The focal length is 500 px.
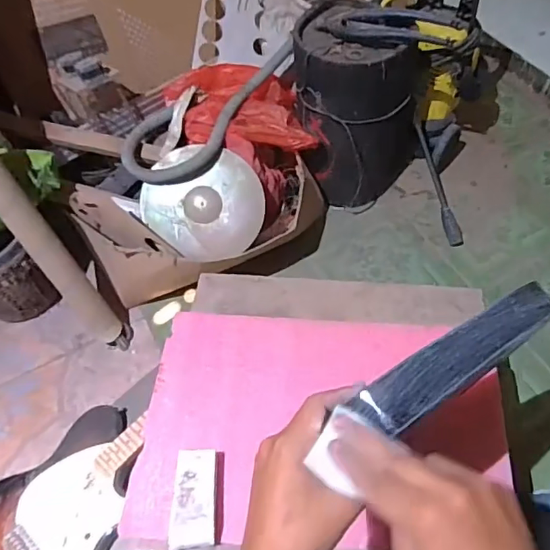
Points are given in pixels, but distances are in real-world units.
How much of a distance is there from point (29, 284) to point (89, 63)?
1.817 ft

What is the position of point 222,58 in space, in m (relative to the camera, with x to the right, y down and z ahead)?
(-0.142, -0.630, 1.472)

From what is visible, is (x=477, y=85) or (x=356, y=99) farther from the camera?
(x=477, y=85)

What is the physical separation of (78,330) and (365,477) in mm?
1175

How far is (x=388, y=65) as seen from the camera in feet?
3.78

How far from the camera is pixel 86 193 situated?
4.081 ft

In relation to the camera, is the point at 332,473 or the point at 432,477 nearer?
the point at 432,477

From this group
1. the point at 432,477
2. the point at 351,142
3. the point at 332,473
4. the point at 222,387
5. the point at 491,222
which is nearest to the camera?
the point at 432,477

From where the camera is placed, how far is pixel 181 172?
4.086ft

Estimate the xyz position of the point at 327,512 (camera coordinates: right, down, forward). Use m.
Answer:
(0.039, 0.165, 0.356)

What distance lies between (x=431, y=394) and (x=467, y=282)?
1053 mm

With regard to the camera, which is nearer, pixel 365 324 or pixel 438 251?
pixel 365 324

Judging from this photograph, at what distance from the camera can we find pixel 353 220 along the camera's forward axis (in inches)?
56.84

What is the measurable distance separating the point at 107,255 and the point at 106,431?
420 millimetres

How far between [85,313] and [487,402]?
0.99 metres

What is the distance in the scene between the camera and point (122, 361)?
1320 mm

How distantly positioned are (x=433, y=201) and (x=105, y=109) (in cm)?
97.3

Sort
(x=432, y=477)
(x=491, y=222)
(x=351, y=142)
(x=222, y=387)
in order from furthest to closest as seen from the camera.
1. (x=491, y=222)
2. (x=351, y=142)
3. (x=222, y=387)
4. (x=432, y=477)

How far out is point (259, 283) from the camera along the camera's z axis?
2.963ft

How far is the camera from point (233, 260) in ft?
4.22

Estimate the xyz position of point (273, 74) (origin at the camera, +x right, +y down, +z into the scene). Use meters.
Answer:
(0.004, -0.572, 1.428)

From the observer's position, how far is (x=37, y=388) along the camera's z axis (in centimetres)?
131.0

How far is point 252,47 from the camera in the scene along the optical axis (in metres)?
1.47
